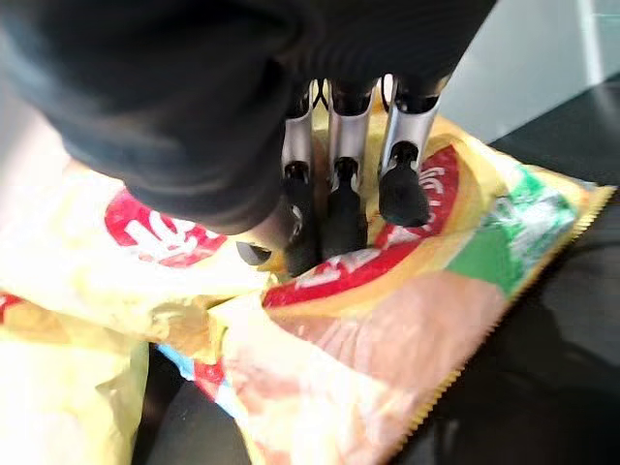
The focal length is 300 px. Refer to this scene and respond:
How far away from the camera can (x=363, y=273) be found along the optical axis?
116 millimetres

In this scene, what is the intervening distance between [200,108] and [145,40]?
0.01 meters

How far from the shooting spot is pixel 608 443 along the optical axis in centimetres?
9.2

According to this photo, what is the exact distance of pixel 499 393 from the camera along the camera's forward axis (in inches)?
4.58

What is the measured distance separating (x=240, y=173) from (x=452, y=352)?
0.320 feet

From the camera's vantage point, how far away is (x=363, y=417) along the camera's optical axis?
4.10 inches

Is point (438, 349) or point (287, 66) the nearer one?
point (287, 66)

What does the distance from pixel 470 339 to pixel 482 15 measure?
9.9cm

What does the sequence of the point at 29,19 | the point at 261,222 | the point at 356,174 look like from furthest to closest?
1. the point at 356,174
2. the point at 261,222
3. the point at 29,19

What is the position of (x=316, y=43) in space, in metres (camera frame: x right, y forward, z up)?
(0.004, 0.060, 0.040)

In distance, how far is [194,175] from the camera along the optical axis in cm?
6.1

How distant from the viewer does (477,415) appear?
11.4 centimetres

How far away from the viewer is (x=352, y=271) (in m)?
0.12

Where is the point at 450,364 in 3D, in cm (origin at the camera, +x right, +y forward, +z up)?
(5.5, 10.9, -4.2)

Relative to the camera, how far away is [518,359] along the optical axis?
12.2 cm

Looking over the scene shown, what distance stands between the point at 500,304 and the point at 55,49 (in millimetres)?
146

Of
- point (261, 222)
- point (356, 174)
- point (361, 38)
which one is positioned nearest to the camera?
point (361, 38)

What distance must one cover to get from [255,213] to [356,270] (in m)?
0.05

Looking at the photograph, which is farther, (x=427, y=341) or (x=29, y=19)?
(x=427, y=341)

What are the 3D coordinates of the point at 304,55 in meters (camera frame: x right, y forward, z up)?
(0.002, 0.062, 0.039)

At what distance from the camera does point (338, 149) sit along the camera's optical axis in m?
0.12

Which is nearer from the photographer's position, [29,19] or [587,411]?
[29,19]

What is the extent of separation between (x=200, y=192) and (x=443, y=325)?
9.6cm
